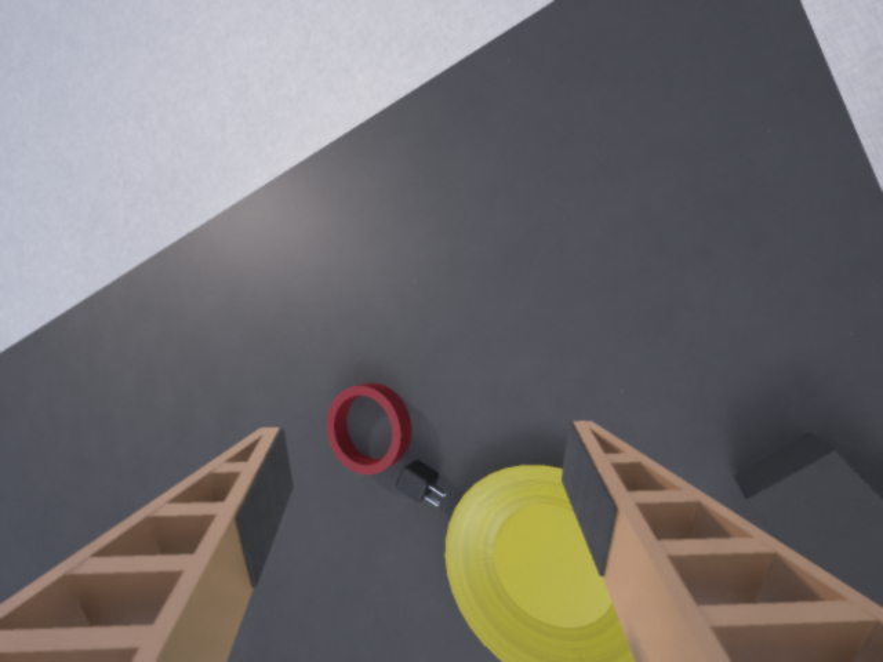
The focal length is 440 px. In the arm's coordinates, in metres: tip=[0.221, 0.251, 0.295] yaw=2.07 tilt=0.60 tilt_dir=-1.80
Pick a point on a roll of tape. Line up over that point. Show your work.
Roll of tape: at (344, 437)
Going straight down, the gripper lands at: (590, 353)
Gap right in the image ≈ -0.268 m
Gap up in the image ≈ -0.102 m
Image right, in the arm's axes = (cos(yaw), sin(yaw)) = (cos(2.07), sin(2.07)) = (-0.479, 0.878)
Image up, in the arm's axes = (-sin(yaw), cos(yaw)) = (-0.878, -0.479)
Move = gap right × image right + gap up × image up = -0.268 × (-0.479, 0.878) + (-0.102) × (-0.878, -0.479) = (0.218, -0.186) m
Goal = tip + move = (0.221, 0.251) + (0.218, -0.186) = (0.439, 0.065) m
Distance to move = √(0.218² + (-0.186)²) = 0.287 m
Already lined up (within 0.02 m)? 0.287 ≥ 0.02, so no
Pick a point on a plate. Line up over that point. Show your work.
Plate: at (530, 573)
Going straight down, the gripper lands at: (590, 353)
Gap right in the image ≈ -0.055 m
Gap up in the image ≈ -0.212 m
Image right, in the arm's axes = (cos(yaw), sin(yaw)) = (cos(2.07), sin(2.07)) = (-0.479, 0.878)
Image up, in the arm's axes = (-sin(yaw), cos(yaw)) = (-0.878, -0.479)
Move = gap right × image right + gap up × image up = -0.055 × (-0.479, 0.878) + (-0.212) × (-0.878, -0.479) = (0.212, 0.053) m
Goal = tip + move = (0.221, 0.251) + (0.212, 0.053) = (0.433, 0.304) m
Distance to move = √(0.212² + 0.053²) = 0.219 m
Already lined up (within 0.02 m)? 0.219 ≥ 0.02, so no
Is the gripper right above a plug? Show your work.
Plug: at (418, 482)
Going straight down, the gripper lands at: (590, 353)
Gap right in the image ≈ -0.159 m
Gap up in the image ≈ -0.129 m
Image right, in the arm's axes = (cos(yaw), sin(yaw)) = (cos(2.07), sin(2.07)) = (-0.479, 0.878)
Image up, in the arm's axes = (-sin(yaw), cos(yaw)) = (-0.878, -0.479)
Move = gap right × image right + gap up × image up = -0.159 × (-0.479, 0.878) + (-0.129) × (-0.878, -0.479) = (0.189, -0.078) m
Goal = tip + move = (0.221, 0.251) + (0.189, -0.078) = (0.410, 0.173) m
Distance to move = √(0.189² + (-0.078)²) = 0.204 m
Lined up (within 0.02 m)? 0.204 ≥ 0.02, so no
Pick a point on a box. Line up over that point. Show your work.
Box: at (821, 510)
Going straight down, the gripper lands at: (590, 353)
Gap right in the image ≈ 0.151 m
Gap up in the image ≈ -0.096 m
Image right, in the arm's axes = (cos(yaw), sin(yaw)) = (cos(2.07), sin(2.07)) = (-0.479, 0.878)
Image up, in the arm's axes = (-sin(yaw), cos(yaw)) = (-0.878, -0.479)
Move = gap right × image right + gap up × image up = 0.151 × (-0.479, 0.878) + (-0.096) × (-0.878, -0.479) = (0.012, 0.179) m
Goal = tip + move = (0.221, 0.251) + (0.012, 0.179) = (0.233, 0.430) m
Distance to move = √(0.012² + 0.179²) = 0.179 m
Already lined up (within 0.02 m)? 0.179 ≥ 0.02, so no
